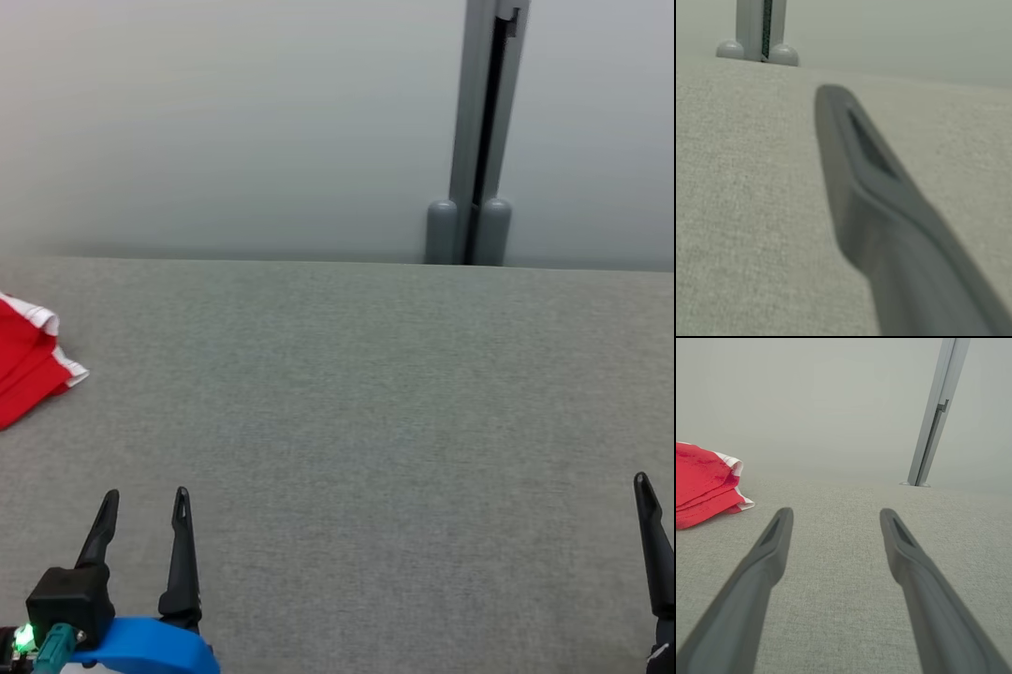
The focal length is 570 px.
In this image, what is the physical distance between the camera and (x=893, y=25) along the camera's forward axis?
712mm

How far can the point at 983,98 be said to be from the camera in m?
0.434

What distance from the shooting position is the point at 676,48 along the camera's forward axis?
731mm

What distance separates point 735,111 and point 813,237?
0.121 meters

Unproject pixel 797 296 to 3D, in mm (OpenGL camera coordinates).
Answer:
(-20, -54, -252)

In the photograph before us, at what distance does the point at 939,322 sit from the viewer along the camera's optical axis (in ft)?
0.238

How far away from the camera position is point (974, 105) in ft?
1.379

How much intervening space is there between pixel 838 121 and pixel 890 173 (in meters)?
0.013

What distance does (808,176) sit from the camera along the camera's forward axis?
318mm

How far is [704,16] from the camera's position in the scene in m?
0.704

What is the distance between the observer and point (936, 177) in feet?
1.105

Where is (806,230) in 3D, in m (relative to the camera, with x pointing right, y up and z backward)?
(-0.019, -0.029, -0.284)

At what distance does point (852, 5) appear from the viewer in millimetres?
697

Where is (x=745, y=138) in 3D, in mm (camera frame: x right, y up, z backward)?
(-59, 17, -339)
